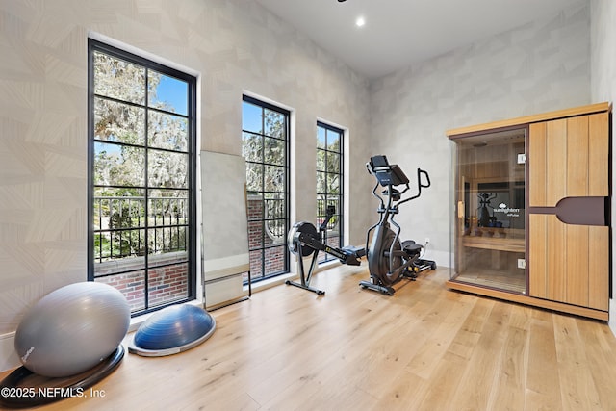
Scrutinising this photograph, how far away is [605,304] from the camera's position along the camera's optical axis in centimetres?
251

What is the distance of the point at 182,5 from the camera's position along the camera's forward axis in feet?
8.91

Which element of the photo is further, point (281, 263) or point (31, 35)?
point (281, 263)

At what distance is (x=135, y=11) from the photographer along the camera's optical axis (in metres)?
2.41

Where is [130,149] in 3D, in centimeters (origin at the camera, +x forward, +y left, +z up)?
(250, 169, 53)

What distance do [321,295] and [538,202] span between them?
2645mm

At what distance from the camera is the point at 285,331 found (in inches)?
93.7

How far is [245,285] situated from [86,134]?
2.28m

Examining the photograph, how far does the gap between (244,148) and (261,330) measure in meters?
2.22

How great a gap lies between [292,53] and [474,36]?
117 inches

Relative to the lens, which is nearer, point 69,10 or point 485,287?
point 69,10

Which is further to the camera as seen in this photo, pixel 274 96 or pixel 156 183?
pixel 274 96

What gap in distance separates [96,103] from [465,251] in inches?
181

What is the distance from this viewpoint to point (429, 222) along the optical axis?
488 centimetres

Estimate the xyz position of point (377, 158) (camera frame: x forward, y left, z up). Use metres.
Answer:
(3.49, -0.92, 0.62)

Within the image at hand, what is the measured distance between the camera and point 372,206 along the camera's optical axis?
5719 millimetres

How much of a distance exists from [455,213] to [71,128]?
434cm

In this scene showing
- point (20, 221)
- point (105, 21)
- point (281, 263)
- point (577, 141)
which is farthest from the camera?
point (281, 263)

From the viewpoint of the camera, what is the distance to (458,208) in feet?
12.0

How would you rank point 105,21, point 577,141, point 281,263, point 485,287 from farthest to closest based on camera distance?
1. point 281,263
2. point 485,287
3. point 577,141
4. point 105,21

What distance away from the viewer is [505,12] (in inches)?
147

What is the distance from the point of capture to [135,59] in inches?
99.3

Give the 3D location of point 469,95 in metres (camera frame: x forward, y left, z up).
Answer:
(4.47, -2.73, 1.86)
